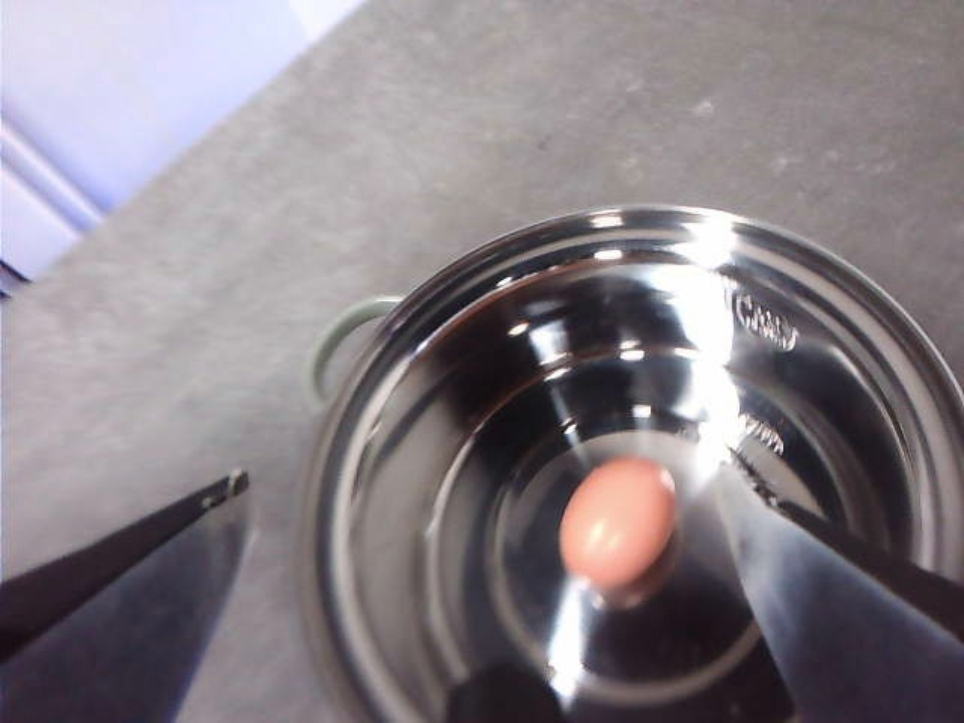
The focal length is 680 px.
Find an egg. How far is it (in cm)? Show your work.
Position in the image: (618, 523)
Edge pixels: (582, 577), (657, 462)
Span in pixels = sqrt((657 - 582)**2 + (577 - 462)**2) = 137 px
Actual span ~ 5.7 cm
Distance from the camera = focal length * actual span / span in pixels = 680 * 5.7 / 137 = 28.3 cm
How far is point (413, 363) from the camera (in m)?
0.286
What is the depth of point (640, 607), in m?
0.291
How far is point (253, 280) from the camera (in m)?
0.531
